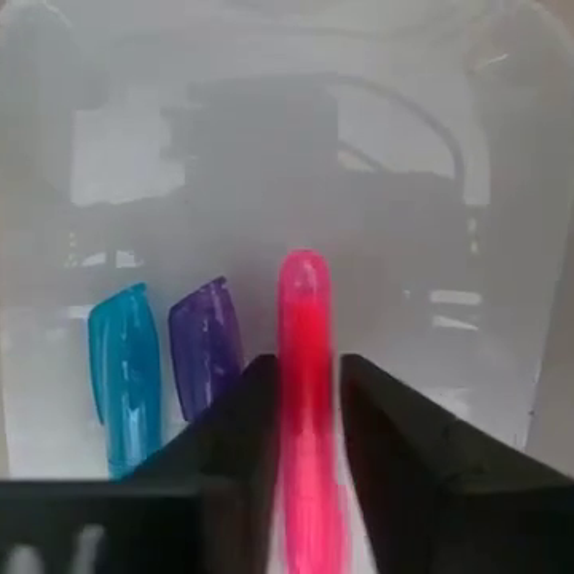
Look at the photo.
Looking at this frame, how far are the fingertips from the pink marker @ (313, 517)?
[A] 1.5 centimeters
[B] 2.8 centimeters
B
